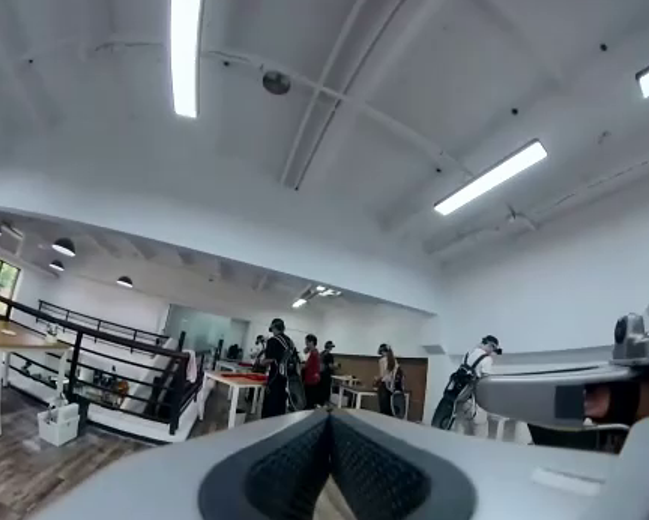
The surface at (401,199) has a depth from the camera of 3.30 m.
In the depth comparison of the surface at (368,405) and the surface at (403,304), the closer one is the surface at (403,304).
Subtracting the depth of the surface at (409,176) from that of the surface at (328,215) gives 0.50 m.
A string stretched from the surface at (489,163) to the surface at (328,215) would measure 2.24 m.
Seen from the camera, the surface at (489,163) lies at a depth of 2.32 m.
Relative to the camera, the surface at (248,99) sits at a depth of 2.31 m.
